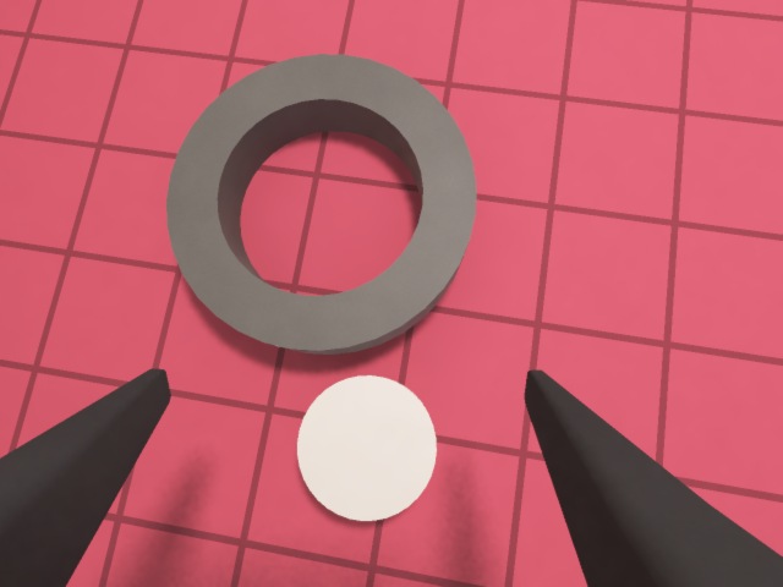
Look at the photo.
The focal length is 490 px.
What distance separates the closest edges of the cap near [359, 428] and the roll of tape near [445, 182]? 1 centimeter
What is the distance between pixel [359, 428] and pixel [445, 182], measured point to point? 9 centimeters
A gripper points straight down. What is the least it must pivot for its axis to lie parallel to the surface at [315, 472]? 90°
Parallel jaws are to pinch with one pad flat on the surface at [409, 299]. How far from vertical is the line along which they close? 0°
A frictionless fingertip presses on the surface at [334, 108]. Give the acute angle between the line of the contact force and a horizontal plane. 0°
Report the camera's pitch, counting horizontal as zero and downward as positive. 79°
